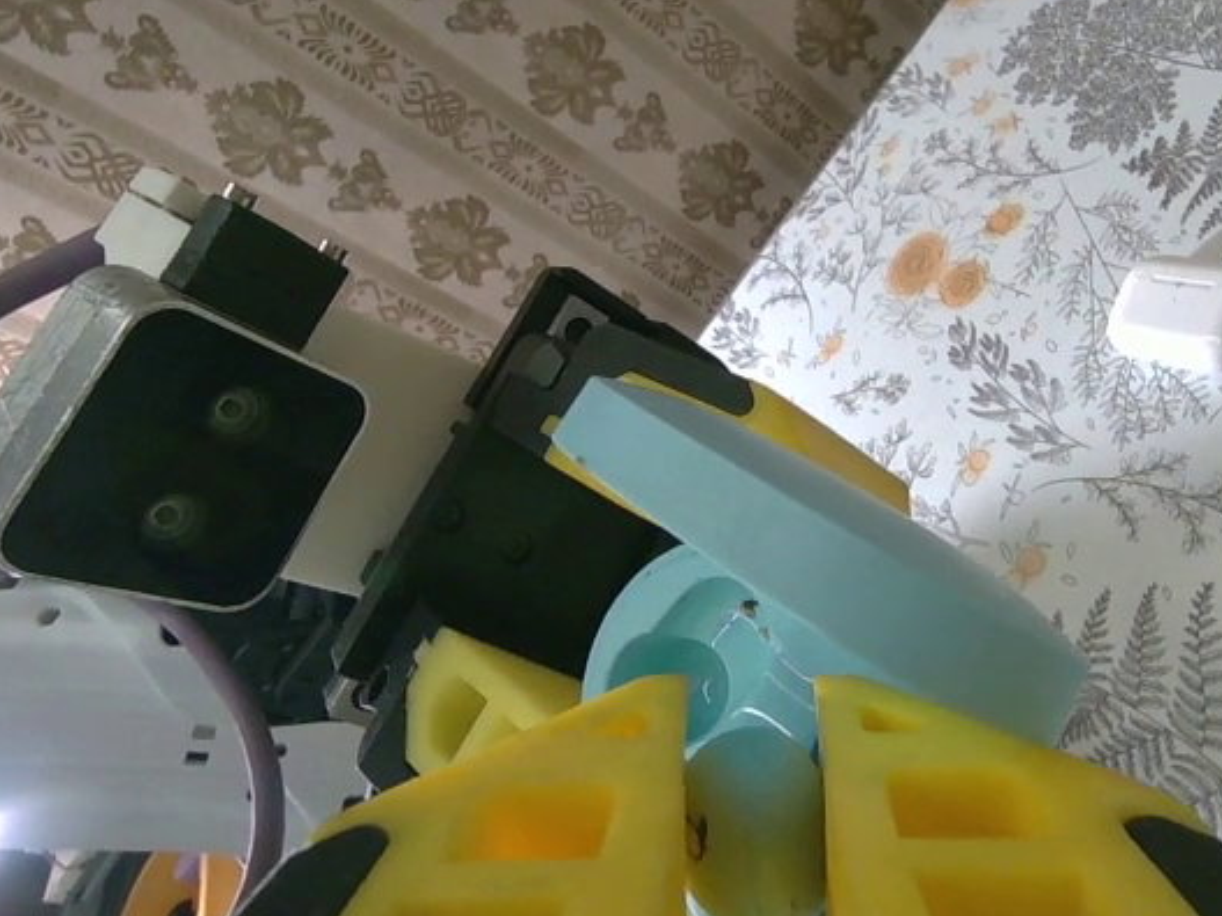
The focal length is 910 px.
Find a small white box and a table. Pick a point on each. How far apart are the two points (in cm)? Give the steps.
Small white box: at (1193, 314), depth ≈ 34.2 cm
Table: at (1199, 587), depth ≈ 31.8 cm
Offset in the image plane ≈ 9.9 cm
Depth offset = 34.2 − 31.8 = 2.4 cm
Distance = √(offset in the image plane² + depth offset²) = √(9.9² + 2.4²) = 10.2 cm
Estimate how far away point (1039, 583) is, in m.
0.36
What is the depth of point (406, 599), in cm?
15.8
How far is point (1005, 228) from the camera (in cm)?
46.8
